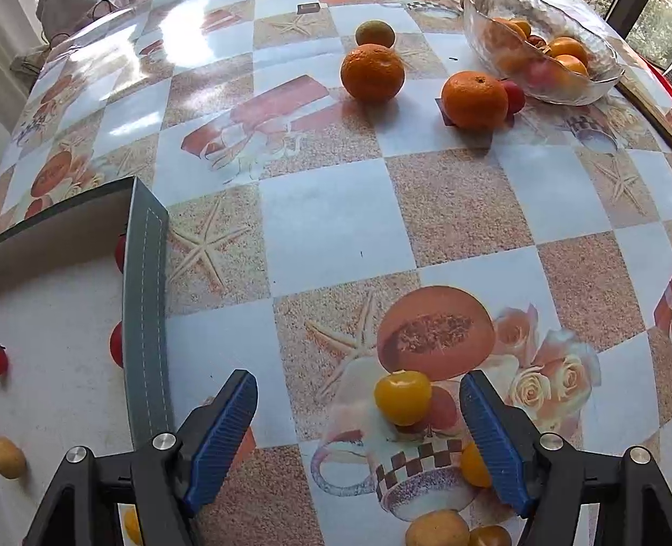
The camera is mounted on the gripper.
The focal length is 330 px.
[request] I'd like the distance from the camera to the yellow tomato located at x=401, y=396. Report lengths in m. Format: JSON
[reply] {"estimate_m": 0.114}
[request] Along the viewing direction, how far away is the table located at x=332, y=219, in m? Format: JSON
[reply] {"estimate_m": 0.157}
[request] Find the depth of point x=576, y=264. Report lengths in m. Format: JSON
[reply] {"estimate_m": 0.143}
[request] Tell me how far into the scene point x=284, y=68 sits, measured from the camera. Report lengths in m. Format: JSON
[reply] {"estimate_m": 0.197}
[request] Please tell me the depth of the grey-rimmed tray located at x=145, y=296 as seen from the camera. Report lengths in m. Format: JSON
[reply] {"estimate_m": 0.126}
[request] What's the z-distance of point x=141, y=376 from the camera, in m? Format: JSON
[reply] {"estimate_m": 0.111}
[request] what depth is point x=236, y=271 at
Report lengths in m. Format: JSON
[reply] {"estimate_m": 0.151}
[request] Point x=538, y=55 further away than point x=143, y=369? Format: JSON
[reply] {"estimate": true}
